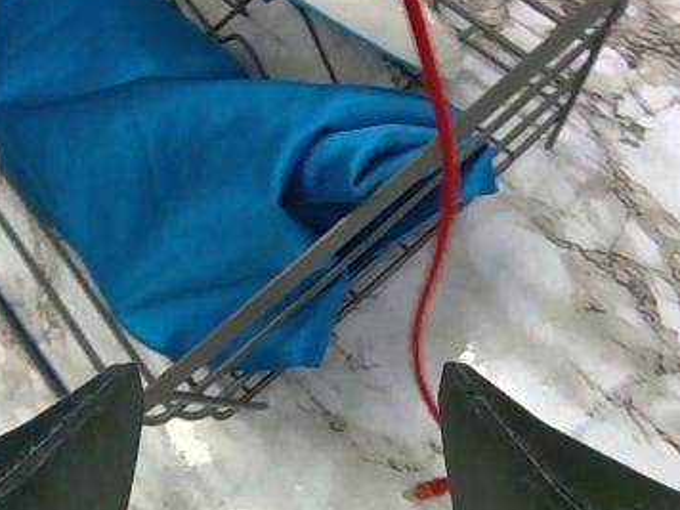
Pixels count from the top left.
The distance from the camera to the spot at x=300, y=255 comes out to 9.0 inches.
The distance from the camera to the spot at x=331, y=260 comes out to 10.2 inches.
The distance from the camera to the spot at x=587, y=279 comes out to 12.6 inches.
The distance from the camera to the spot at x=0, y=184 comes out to 16.7 inches.
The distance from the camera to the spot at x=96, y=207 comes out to 10.7 inches.
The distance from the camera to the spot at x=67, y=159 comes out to 11.0 inches.
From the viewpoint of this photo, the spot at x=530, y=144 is 12.8 inches away.
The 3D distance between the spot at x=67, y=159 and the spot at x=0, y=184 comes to 6.7 inches.
